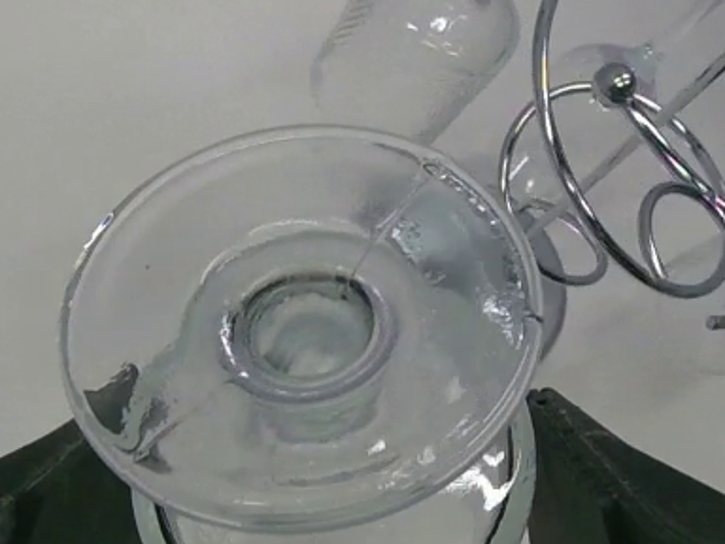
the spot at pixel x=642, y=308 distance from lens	53.0 cm
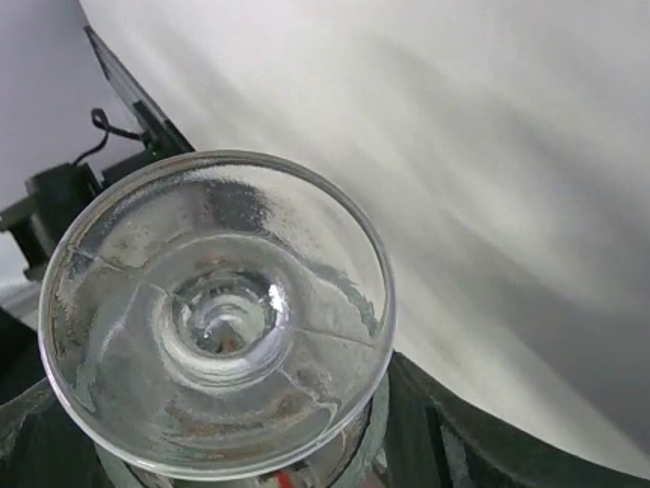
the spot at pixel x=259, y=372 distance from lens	9.7 cm
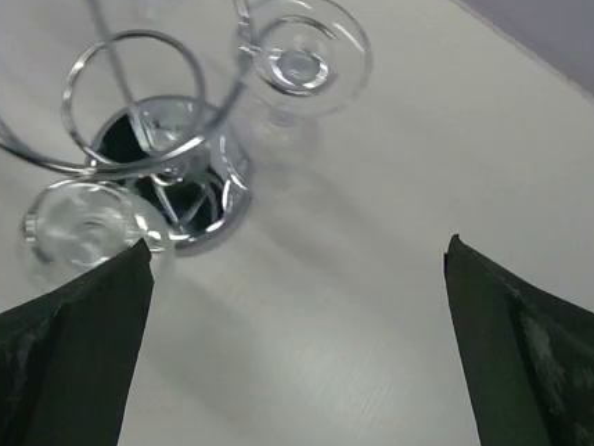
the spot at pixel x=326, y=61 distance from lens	27.6 cm
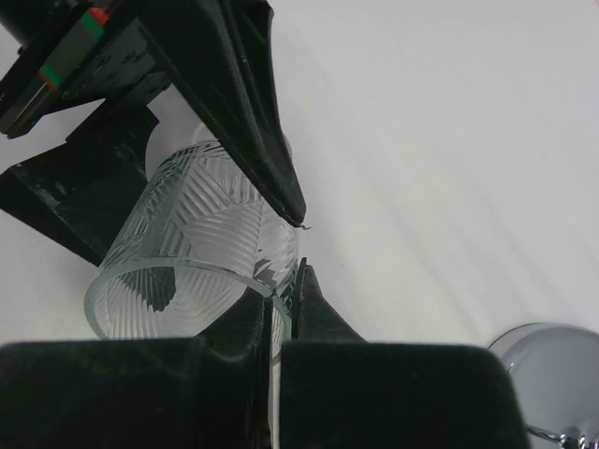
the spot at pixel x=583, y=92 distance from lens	34.3 cm
